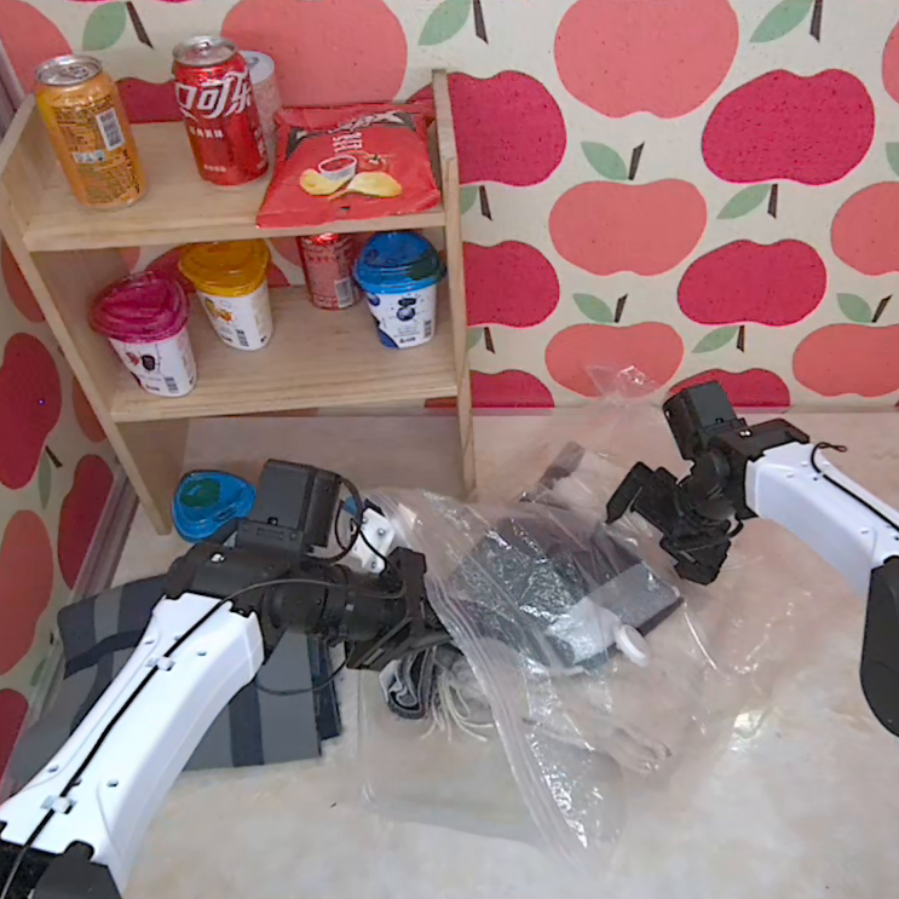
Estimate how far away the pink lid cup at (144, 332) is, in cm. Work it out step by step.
True span: about 8.4 cm
Opposite edges: (100, 335), (187, 328)
Apparent span = sqrt((187 - 100)^2 + (335 - 328)^2) = 87 px
Focal length: about 890 px
Depth = focal length * true span / apparent span = 890 * 8.4 / 87 = 85.9 cm
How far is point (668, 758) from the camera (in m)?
0.860
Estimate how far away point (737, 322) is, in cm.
117.0
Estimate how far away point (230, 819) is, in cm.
89.1
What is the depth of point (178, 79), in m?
0.751
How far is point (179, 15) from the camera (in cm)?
87.2
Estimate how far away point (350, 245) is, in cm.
98.1
